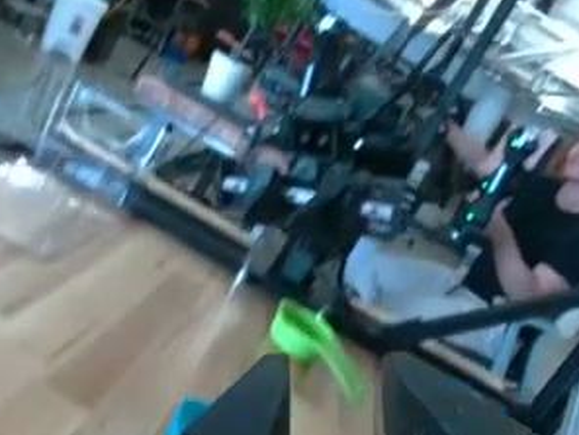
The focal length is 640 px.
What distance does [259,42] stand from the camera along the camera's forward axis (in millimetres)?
2258

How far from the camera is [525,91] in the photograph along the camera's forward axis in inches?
197.25

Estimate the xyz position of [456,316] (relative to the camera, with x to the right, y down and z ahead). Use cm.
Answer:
(20.5, 12.2, 77.3)

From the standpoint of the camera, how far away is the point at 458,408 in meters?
0.081

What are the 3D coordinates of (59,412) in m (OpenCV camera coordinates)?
(-0.149, 0.126, 0.398)

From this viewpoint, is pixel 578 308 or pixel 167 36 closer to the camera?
pixel 578 308

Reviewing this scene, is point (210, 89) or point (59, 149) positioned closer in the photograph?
point (59, 149)

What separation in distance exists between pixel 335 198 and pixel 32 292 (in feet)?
0.905

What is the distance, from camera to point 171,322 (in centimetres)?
58.2

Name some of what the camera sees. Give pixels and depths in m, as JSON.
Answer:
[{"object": "seated person", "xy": [560, 220], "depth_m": 2.362}]

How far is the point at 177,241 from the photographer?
0.779 meters

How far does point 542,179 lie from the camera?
2.373 meters

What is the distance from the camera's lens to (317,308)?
30.00 inches

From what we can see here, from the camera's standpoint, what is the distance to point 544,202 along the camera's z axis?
237.1 cm

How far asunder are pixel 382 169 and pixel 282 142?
11.2 centimetres

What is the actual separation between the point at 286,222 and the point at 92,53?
5.286m

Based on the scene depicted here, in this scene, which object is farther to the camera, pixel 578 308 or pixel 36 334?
pixel 578 308

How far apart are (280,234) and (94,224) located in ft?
0.790
